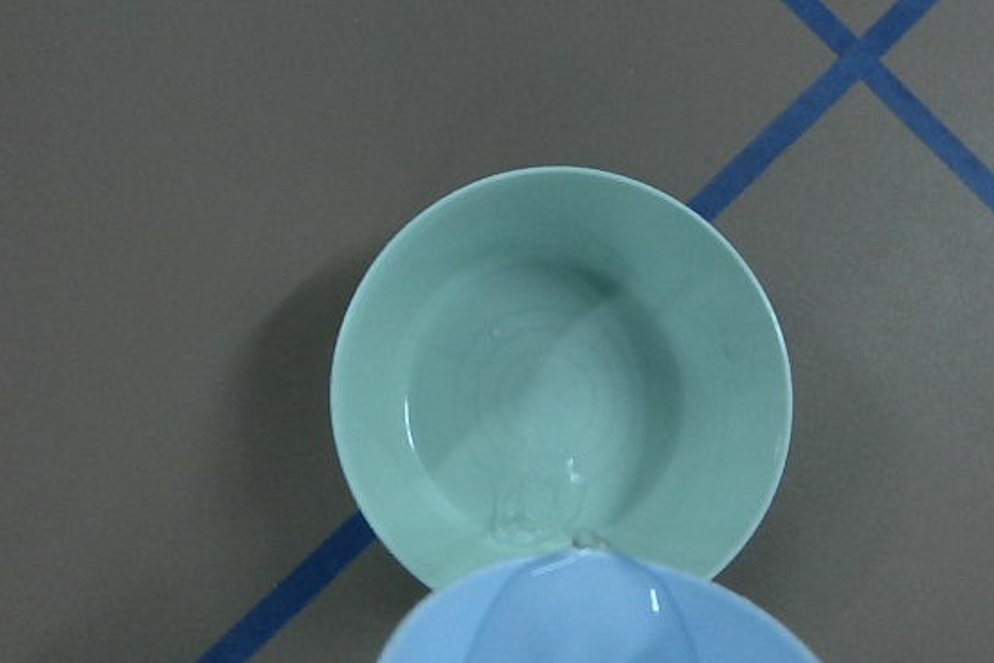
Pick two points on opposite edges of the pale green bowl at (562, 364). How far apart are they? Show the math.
Real span ≈ 12.1 cm
Edge pixels: (332, 383), (788, 365)
Apparent span = √((788 - 332)² + (383 - 365)²) = 456 px
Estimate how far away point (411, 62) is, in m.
0.270
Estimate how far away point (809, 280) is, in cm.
27.2
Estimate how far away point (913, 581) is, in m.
0.261
